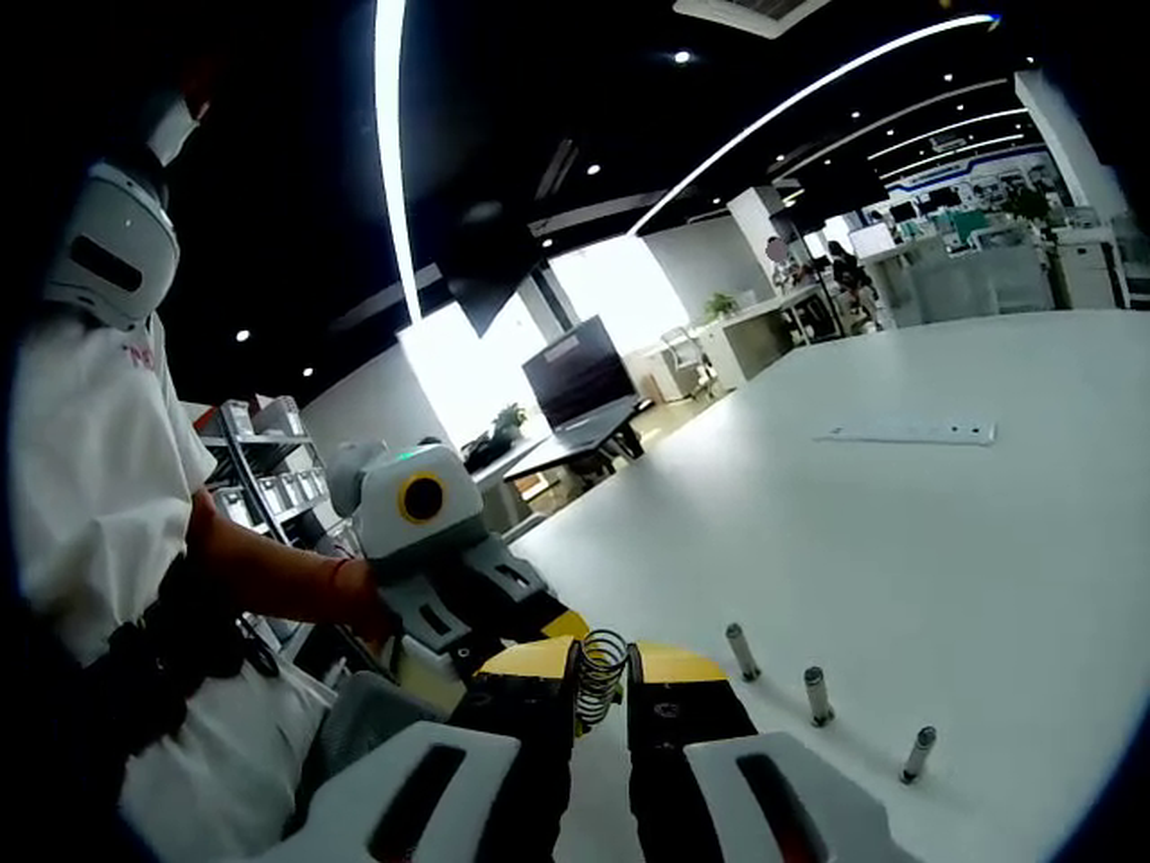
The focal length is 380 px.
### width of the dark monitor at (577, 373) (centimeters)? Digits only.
21.6

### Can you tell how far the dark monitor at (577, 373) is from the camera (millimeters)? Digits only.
1030

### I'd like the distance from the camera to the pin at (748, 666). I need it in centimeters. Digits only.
24.0

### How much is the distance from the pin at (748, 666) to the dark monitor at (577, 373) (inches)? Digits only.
35.3

